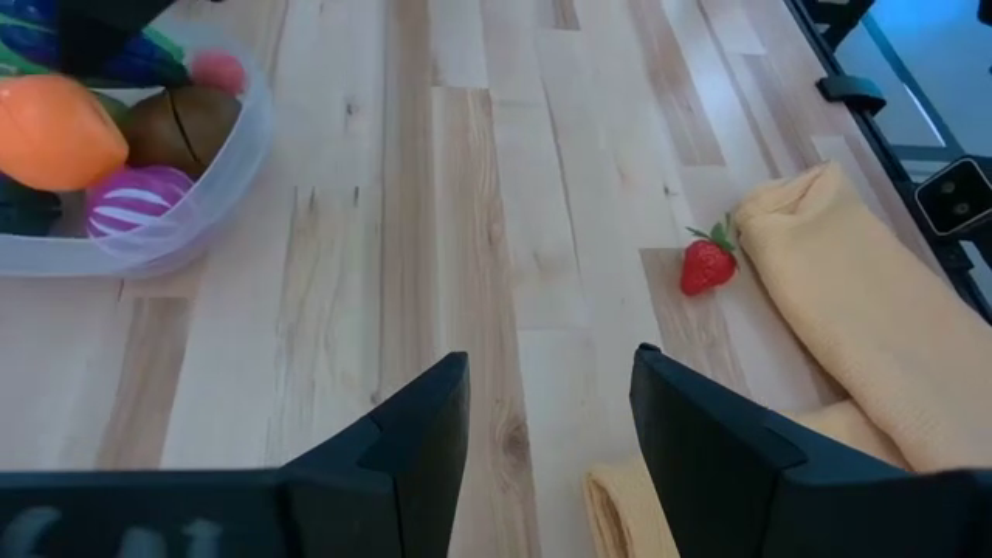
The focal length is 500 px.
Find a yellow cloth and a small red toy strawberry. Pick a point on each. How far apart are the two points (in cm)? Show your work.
Yellow cloth: pixel (893, 335), depth ≈ 30.2 cm
Small red toy strawberry: pixel (707, 265), depth ≈ 30.2 cm
Offset in the image plane ≈ 12.2 cm
Depth offset = 30.2 - 30.2 = 0.0 cm
Distance = √(offset in the image plane² + depth offset²) = √(12.2² + 0.0²) = 12.2 cm
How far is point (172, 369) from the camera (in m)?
0.252
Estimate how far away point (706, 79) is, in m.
0.430
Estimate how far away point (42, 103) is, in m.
0.218
